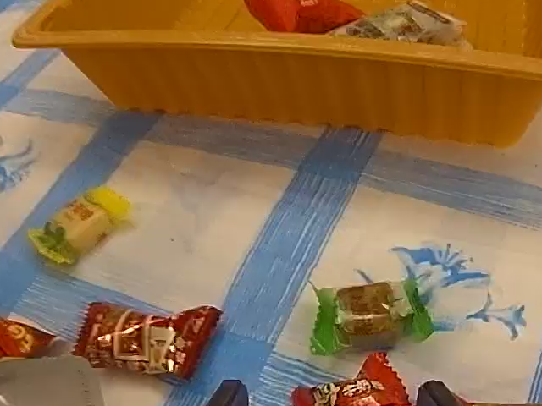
1. If I crop a thin strip at a time from the left side, which of the red foil candy @ (145, 338) or the green-ended candy @ (371, 315) stays in the picture longer?
the green-ended candy
2. If the arm is centered on the green-ended candy @ (371, 315) and needs to be centered on the red foil candy @ (145, 338), does it move left or right in the camera view?
left
